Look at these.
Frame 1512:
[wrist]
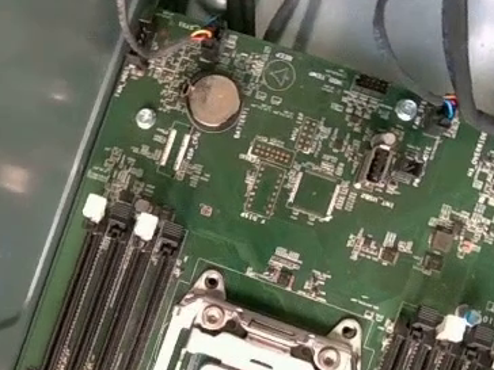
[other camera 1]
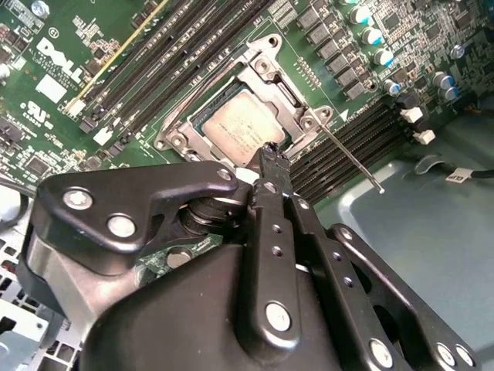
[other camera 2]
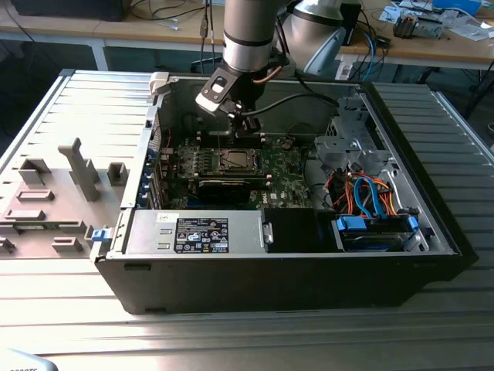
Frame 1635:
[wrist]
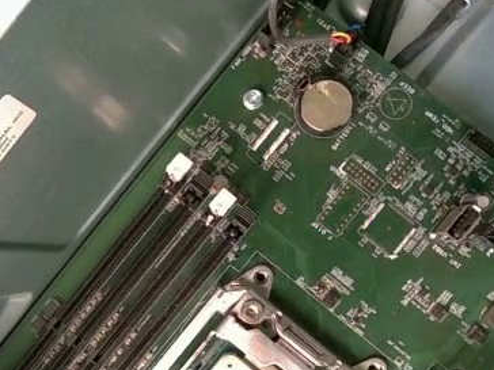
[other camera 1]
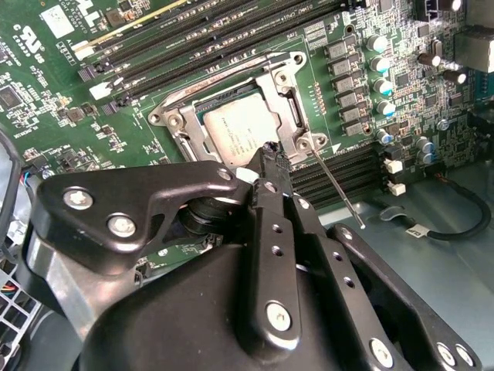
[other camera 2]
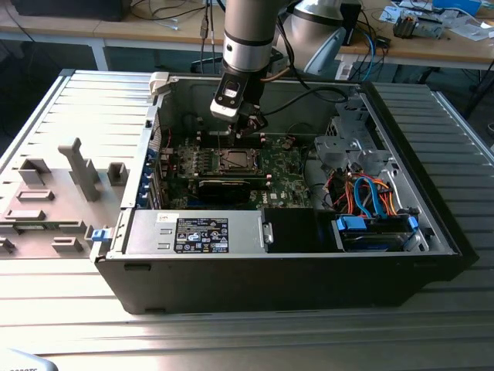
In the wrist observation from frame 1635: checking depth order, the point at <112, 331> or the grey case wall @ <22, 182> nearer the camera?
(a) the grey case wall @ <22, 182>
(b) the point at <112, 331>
(a)
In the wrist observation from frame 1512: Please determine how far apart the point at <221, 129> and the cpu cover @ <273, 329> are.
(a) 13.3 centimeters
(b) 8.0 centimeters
(b)
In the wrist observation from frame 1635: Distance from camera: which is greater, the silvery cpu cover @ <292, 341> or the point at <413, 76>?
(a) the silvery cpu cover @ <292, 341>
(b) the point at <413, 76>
(b)
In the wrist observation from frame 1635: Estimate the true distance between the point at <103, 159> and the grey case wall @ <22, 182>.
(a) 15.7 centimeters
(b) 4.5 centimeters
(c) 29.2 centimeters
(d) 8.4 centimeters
(b)
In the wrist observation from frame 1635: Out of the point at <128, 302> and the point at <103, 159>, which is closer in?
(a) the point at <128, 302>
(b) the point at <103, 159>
(b)
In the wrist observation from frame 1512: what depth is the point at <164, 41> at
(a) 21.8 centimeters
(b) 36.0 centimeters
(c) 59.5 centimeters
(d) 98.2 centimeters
(a)
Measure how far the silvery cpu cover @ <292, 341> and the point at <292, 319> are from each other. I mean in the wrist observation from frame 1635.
1.0 centimeters
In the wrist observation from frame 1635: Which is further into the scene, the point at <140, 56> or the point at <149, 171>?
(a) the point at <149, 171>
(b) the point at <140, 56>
(a)
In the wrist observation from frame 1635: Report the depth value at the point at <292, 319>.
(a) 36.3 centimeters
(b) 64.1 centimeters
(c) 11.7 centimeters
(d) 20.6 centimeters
(d)
